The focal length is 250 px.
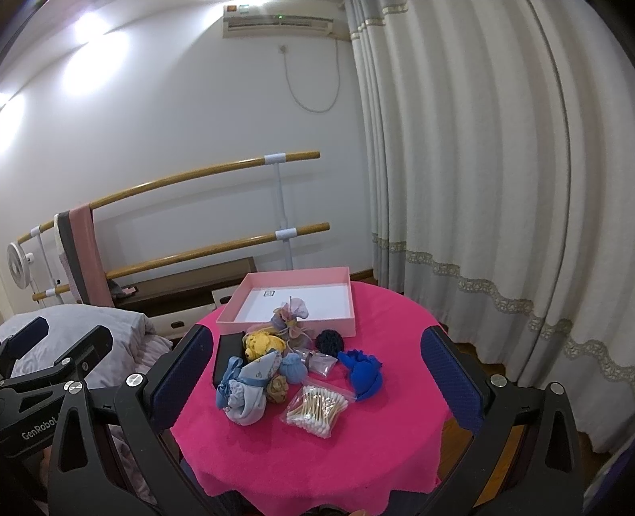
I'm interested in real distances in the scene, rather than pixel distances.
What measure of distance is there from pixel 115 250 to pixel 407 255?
209.9 centimetres

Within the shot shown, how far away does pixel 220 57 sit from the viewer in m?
1.229

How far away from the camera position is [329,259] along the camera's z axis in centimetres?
205.4

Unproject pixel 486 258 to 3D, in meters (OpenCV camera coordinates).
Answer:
(0.827, 0.002, 1.009)

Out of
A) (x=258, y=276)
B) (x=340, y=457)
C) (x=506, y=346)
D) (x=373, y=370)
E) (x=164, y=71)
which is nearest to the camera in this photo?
(x=340, y=457)

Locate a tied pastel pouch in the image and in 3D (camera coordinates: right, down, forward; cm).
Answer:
(292, 317), at (-4.6, 10.7, 43.4)

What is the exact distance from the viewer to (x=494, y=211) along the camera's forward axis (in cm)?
93.1

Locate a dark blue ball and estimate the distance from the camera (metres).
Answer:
(328, 340), 0.431 metres

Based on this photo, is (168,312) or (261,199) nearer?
(168,312)

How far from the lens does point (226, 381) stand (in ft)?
0.993

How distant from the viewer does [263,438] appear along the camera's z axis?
0.894ft

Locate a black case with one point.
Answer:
[226,355]

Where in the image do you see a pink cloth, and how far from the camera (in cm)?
(318,451), 25.0 cm

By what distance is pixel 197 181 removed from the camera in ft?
4.890

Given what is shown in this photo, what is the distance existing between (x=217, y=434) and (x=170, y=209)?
1.612 metres

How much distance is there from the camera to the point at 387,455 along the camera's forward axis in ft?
0.754

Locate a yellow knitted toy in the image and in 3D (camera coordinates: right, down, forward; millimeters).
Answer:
(263, 344), at (-88, 142, 384)

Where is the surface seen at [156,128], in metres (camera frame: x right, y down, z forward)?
(-1.095, -0.880, 1.254)

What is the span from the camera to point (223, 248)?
1.403 m

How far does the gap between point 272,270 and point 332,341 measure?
1509 mm

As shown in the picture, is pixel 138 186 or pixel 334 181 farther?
pixel 334 181

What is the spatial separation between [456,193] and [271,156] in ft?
3.472
